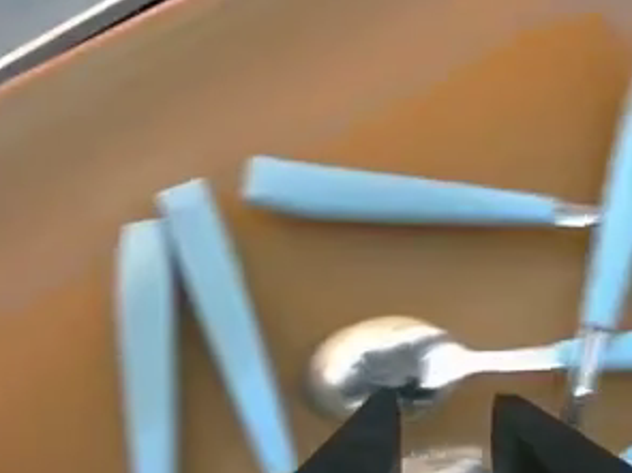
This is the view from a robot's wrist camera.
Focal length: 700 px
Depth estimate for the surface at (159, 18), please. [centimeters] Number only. 17.7
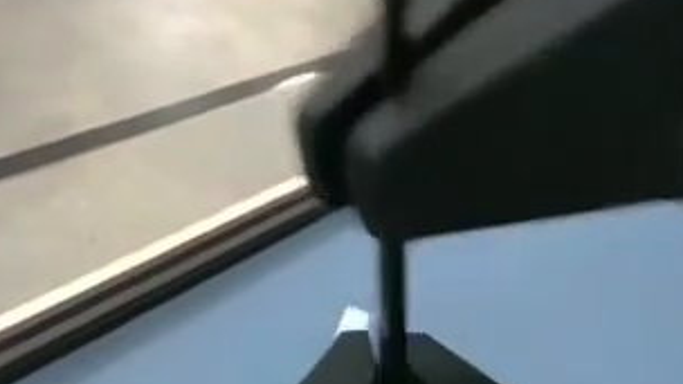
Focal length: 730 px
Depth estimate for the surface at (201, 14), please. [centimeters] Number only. 254.7
